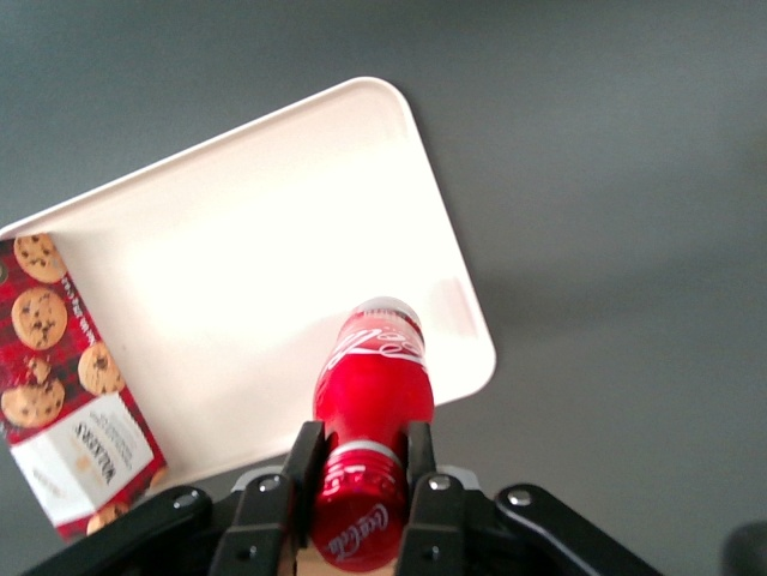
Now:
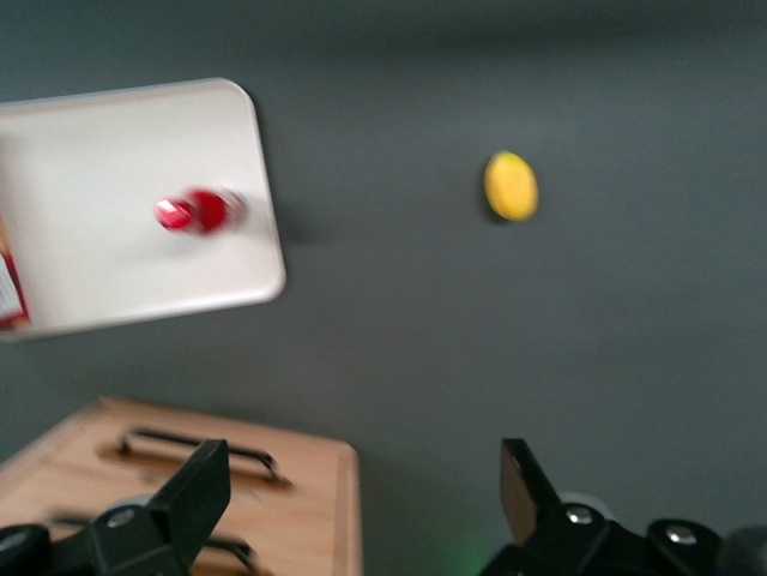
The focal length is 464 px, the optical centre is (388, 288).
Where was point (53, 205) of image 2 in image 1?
[166, 318]
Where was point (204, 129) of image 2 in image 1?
[349, 157]
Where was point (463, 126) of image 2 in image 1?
out of view
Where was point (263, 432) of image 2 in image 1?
out of view
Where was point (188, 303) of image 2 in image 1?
hidden
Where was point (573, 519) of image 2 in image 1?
on the gripper
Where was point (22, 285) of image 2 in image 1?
[151, 429]
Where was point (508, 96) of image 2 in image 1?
out of view
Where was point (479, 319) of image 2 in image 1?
out of view
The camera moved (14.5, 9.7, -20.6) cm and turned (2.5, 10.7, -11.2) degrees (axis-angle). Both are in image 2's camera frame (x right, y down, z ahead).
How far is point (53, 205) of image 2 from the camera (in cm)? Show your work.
In image 1: (166, 318)
Lens distortion: small
Corrected for the turn = (166, 318) rotated by (-2.5, -10.7, 11.2) degrees = (43, 285)
Parallax in y = 285 - 205 = 80 px
Pixels from centre = 285 - 288 = -3 px
Depth = (focal length * move down - pixels from centre * move ahead) / parallax = (464 * 9.7 - (-3) * (-20.6)) / 80 = (4500.8 - 61.8) / 80 = 4439 / 80 = 55.5 cm
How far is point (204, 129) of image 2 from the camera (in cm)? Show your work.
In image 1: (349, 157)
Lens distortion: small
Corrected for the turn = (349, 157) rotated by (-2.5, -10.7, 11.2) degrees = (286, 161)
Parallax in x = 286 - 204 = 82 px
Pixels from centre = 286 - 388 = -102 px
Depth = (focal length * move right - pixels from centre * move ahead) / parallax = (464 * 14.5 - (-102) * (-20.6)) / 82 = (6728 - 2101.2) / 82 = 4626.8 / 82 = 56.4 cm
